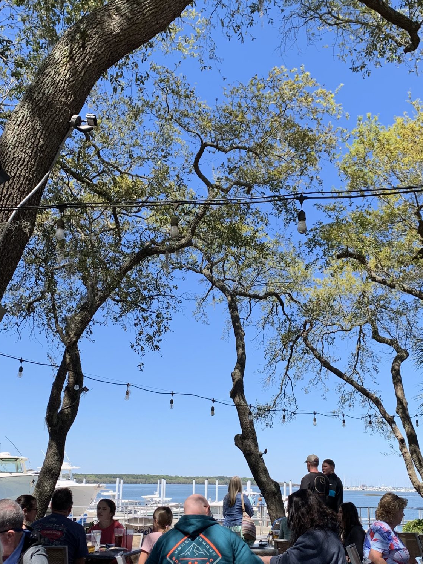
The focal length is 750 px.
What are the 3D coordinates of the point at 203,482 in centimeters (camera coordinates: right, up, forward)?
(-19, -489, 1815)

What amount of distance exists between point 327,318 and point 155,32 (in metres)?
11.6

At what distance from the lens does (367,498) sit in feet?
76.3

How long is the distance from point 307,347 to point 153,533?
449 inches

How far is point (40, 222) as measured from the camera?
12491 mm

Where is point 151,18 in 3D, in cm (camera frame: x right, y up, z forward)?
(-48, 211, 617)

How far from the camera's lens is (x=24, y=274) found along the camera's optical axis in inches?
534

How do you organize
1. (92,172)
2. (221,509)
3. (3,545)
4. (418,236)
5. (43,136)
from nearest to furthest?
(3,545) < (43,136) < (92,172) < (418,236) < (221,509)

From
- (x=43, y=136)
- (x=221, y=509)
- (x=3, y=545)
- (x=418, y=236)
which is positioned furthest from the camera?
(x=221, y=509)

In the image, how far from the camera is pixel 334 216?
632 inches

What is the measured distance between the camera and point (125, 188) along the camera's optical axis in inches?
531

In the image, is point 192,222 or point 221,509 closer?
point 192,222

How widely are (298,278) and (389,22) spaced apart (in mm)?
7960

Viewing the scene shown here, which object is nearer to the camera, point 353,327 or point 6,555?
point 6,555

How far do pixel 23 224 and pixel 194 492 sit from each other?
242 centimetres

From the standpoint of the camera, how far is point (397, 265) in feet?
52.2

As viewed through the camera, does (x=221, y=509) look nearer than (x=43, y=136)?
No

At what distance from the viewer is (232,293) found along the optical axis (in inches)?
635

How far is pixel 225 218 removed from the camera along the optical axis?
1353 cm

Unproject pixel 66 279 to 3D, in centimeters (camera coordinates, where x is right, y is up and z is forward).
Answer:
(-276, 5, 1444)

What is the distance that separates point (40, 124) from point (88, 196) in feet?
27.8

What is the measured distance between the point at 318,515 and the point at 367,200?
12294mm

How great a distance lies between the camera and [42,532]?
5.67 m
